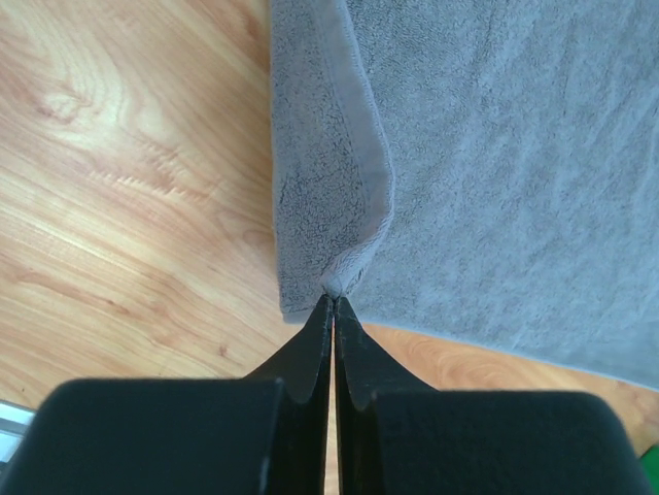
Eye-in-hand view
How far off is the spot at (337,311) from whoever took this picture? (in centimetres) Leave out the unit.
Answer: 12.5
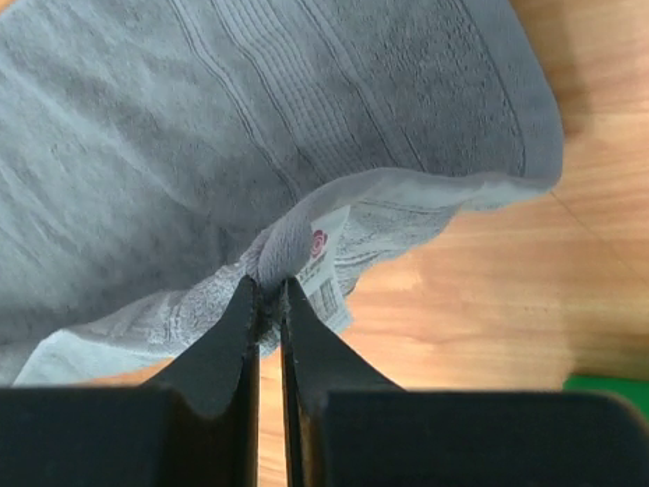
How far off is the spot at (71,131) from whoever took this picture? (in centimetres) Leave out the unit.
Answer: 32.9
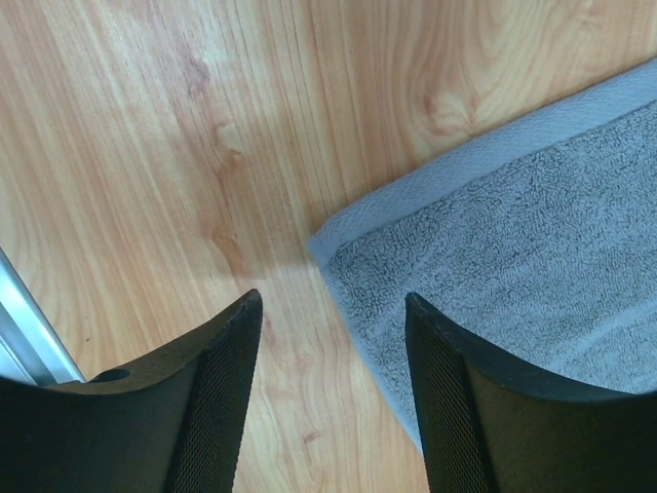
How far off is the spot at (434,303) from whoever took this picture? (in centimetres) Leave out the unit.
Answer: 17.5
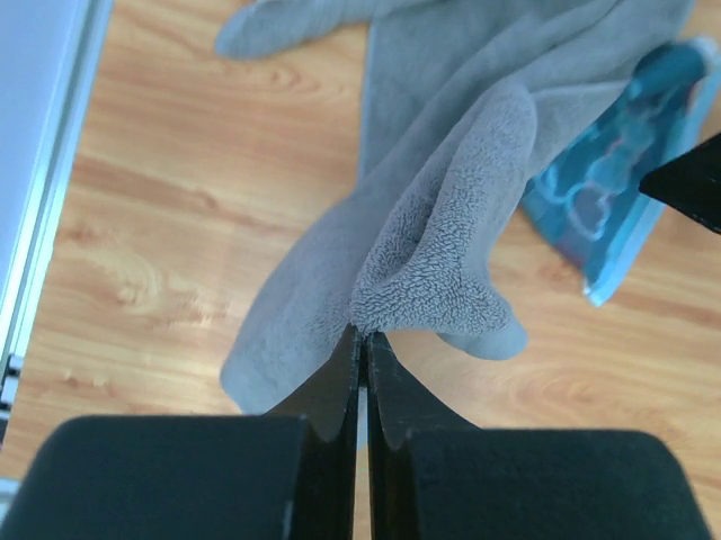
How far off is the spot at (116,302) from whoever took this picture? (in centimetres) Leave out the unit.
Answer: 35.3
